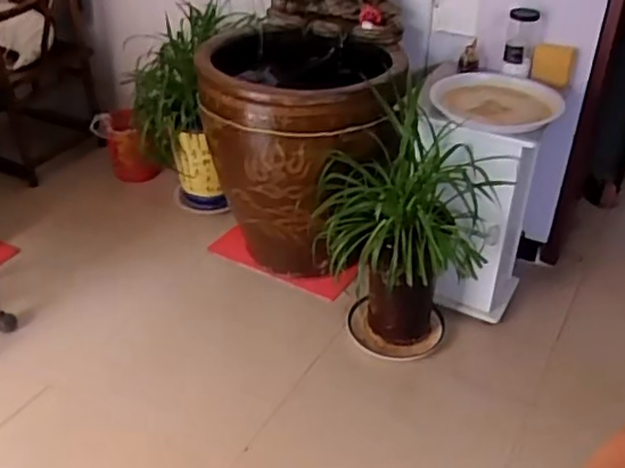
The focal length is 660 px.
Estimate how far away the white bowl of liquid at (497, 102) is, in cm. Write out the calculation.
Opposite edges: (430, 89), (562, 114)
Real size ≈ 35.0 cm
Apparent size = √((562 − 430)² + (114 − 89)²) = 134 px
Distance = focal length × real size / apparent size = 660 × 35.0 / 134 = 172.4 cm
